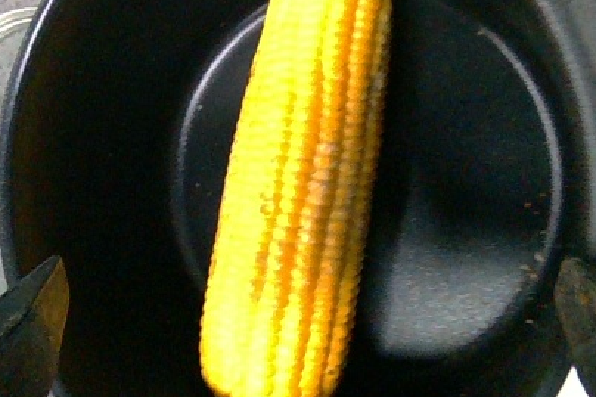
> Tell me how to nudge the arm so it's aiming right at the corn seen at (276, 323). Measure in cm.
Left 0.0 centimeters, down 6.7 centimeters
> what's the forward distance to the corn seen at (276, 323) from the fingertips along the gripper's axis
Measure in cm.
Roughly 5.0 centimeters
